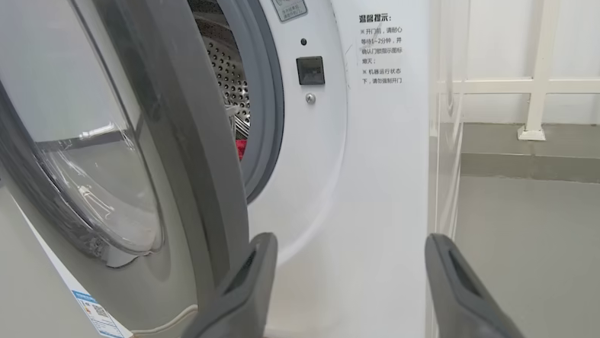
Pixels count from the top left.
Which of point column 511, row 67 and the white washing machine near column 370, row 214 is at the front, depth-wise? Format: JSON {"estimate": "white washing machine near column 370, row 214"}
Estimate how far from the lens the door near column 171, row 139 is. Use centimetres. Format: JSON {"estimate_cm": 18.3}
From the camera's point of view, which is nearer: point column 21, row 336 or point column 309, row 49? Format: JSON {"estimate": "point column 309, row 49"}
